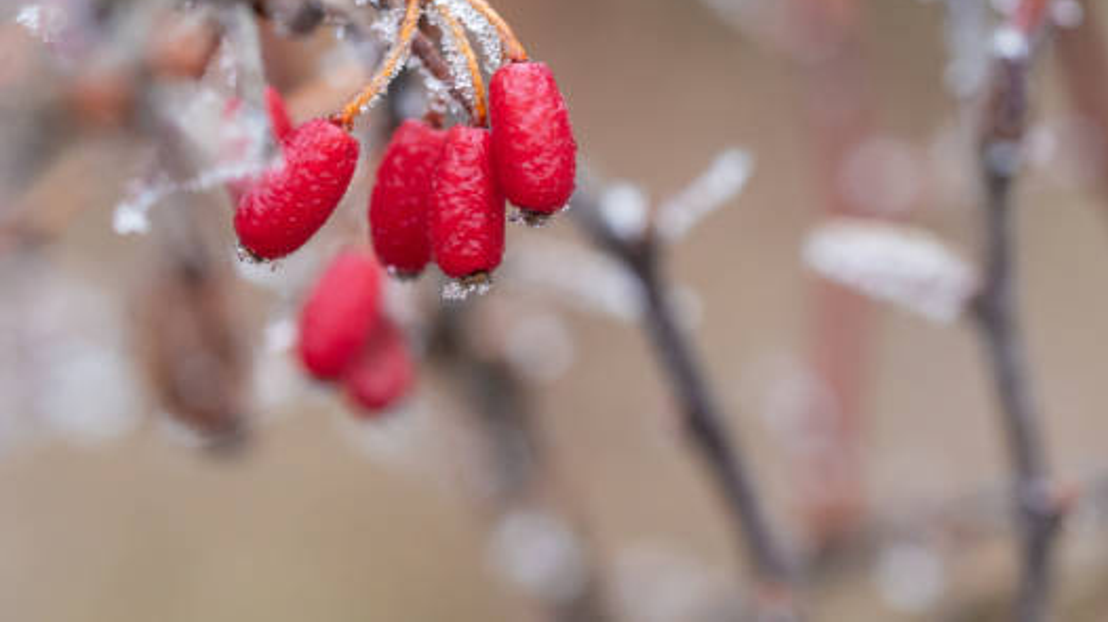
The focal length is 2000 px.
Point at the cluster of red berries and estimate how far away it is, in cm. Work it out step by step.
Pixel: (403, 218)
Endpoints: (298, 319), (559, 95)
Apparent size = √((559 − 298)² + (319 − 95)²) = 344 px
Physical size ≈ 2.2 cm
Distance = focal length × physical size ÷ apparent size = 2000 × 2.2 ÷ 344 = 12.8 cm
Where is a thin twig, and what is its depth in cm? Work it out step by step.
Pixel: (696, 399)
Endpoints: (586, 180), (793, 614)
Apparent size = √((793 − 586)² + (614 − 180)²) = 481 px
Physical size ≈ 4.2 cm
Distance = focal length × physical size ÷ apparent size = 2000 × 4.2 ÷ 481 = 17.5 cm
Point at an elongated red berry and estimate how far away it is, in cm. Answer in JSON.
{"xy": [531, 138], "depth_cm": 12.6}
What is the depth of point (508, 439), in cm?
23.9
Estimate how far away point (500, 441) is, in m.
0.24
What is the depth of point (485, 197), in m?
0.13
